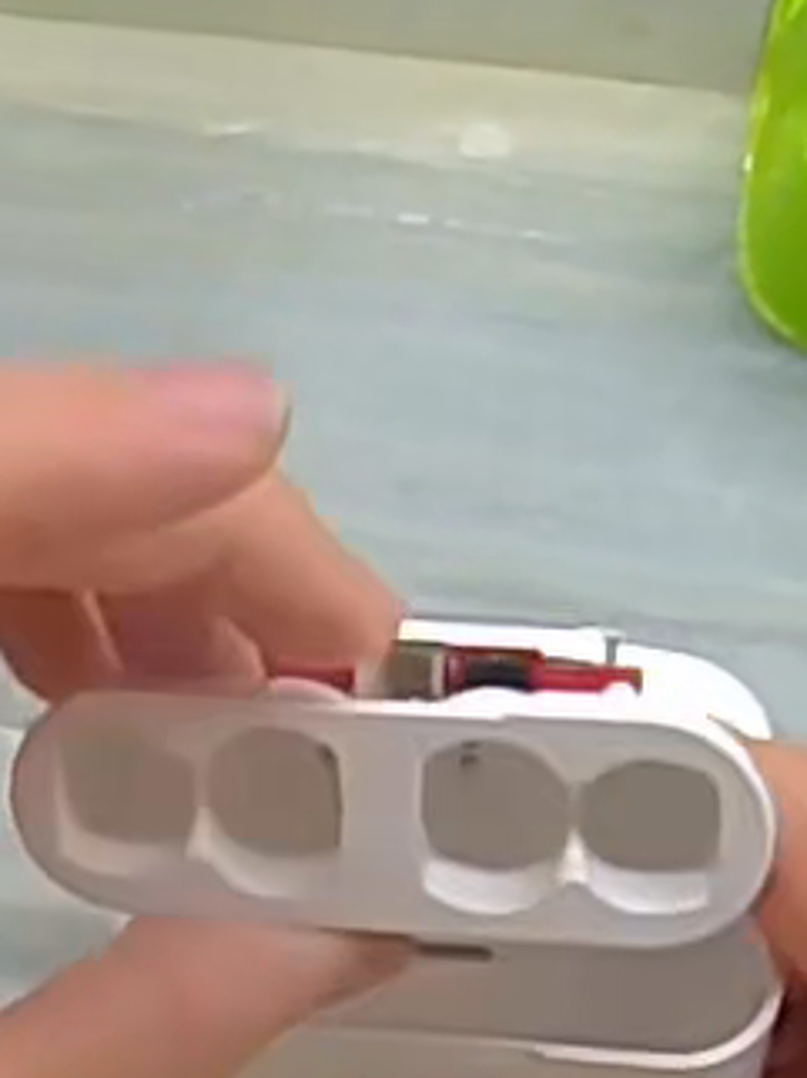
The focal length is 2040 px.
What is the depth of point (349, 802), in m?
0.167
